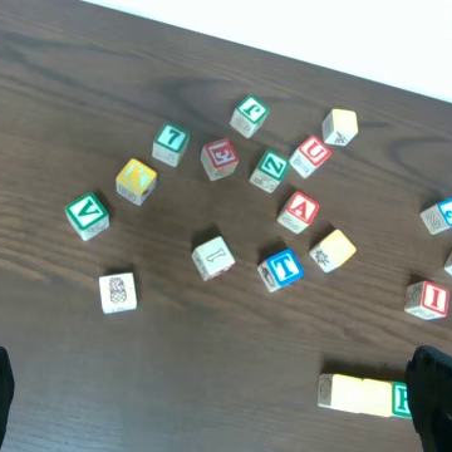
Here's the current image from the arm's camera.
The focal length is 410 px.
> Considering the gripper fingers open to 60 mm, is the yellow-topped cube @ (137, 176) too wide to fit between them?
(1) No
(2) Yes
1
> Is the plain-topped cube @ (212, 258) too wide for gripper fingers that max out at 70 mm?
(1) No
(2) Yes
1
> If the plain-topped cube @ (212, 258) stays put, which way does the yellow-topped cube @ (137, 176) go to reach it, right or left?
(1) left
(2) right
2
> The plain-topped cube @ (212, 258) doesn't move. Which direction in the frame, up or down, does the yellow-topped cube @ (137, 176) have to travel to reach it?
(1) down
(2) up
1
